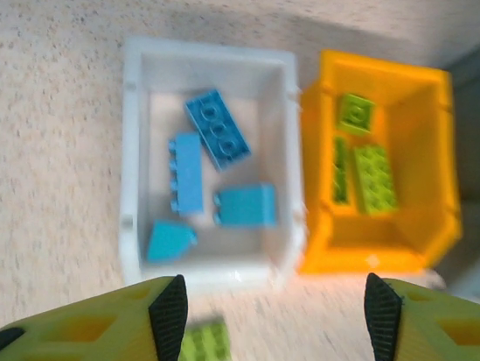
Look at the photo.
[request] Scanning this image left to right, as in English, would you reach the orange bin seen at <436, 179> after or before the centre?
[reply] after
[request] Splitting the image down the middle, would the right piece hold less or more of the orange bin seen at <436, 179> than the left piece?
[reply] more
